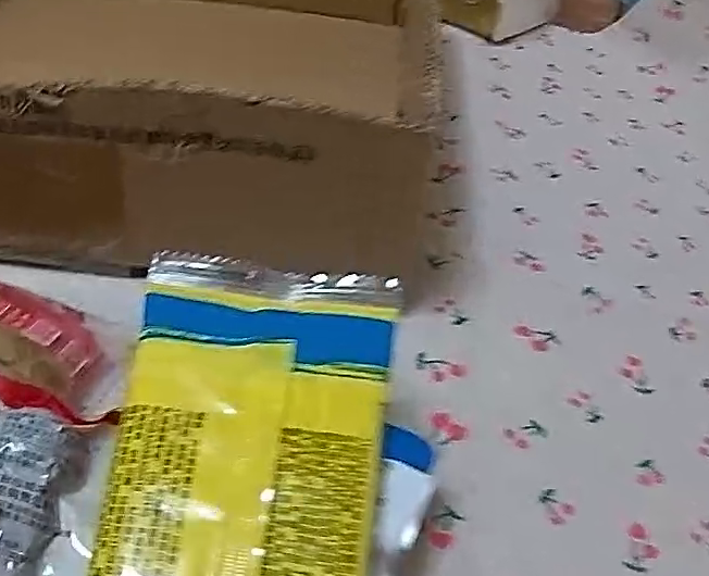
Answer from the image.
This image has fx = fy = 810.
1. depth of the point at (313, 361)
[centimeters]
20.5 centimeters
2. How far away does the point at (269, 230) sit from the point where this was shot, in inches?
10.6 inches
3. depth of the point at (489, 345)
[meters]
0.292 meters
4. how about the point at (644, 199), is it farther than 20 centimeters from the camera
Yes
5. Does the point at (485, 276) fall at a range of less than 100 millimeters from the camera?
No
